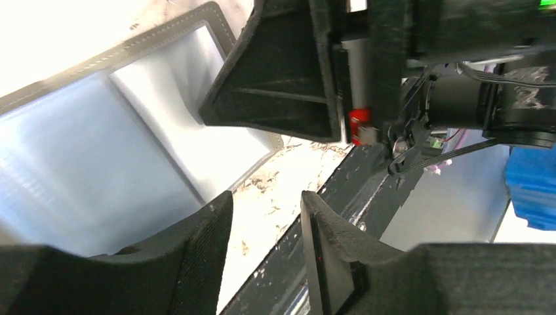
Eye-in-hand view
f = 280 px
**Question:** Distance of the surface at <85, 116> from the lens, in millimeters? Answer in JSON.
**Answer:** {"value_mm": 135}

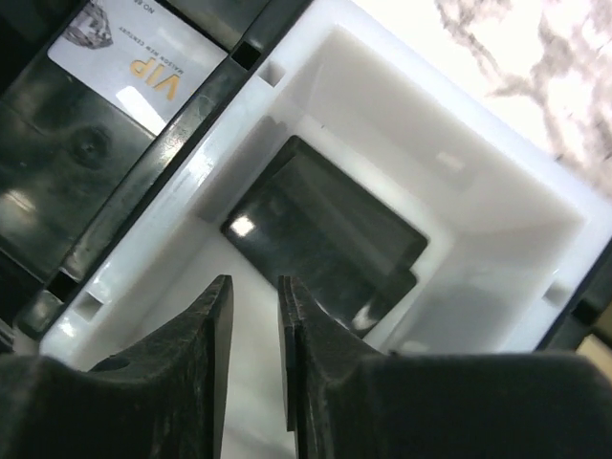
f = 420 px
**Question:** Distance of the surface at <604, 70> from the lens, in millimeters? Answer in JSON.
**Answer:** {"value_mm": 228}

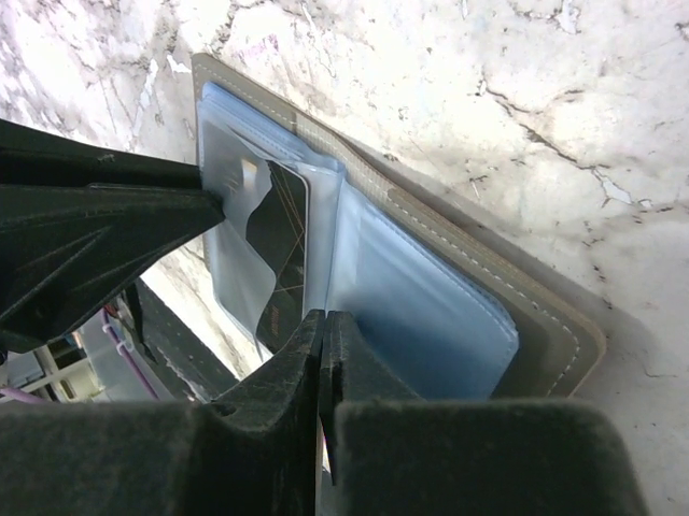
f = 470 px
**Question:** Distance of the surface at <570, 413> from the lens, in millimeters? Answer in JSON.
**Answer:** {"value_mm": 34}

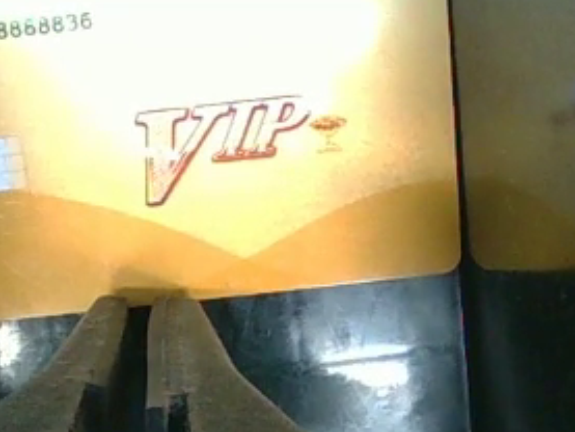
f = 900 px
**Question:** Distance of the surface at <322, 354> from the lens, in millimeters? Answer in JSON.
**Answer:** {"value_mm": 155}

